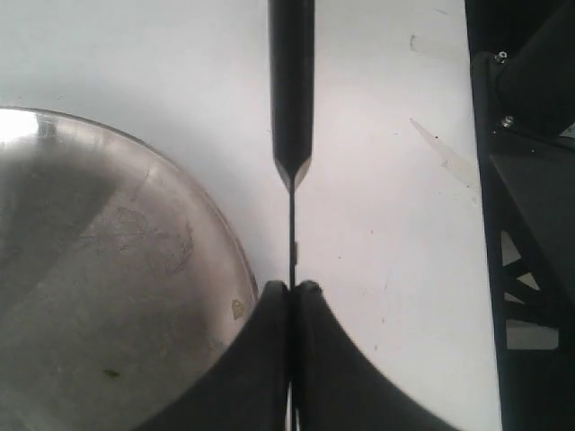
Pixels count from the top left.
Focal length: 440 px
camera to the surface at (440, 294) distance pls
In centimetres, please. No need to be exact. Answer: 26
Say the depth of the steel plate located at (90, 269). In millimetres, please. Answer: 227
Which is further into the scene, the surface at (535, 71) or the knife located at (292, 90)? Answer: surface at (535, 71)
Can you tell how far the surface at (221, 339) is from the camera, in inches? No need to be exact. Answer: 9
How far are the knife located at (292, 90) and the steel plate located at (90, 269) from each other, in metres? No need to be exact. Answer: 0.17
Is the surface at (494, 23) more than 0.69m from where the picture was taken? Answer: No
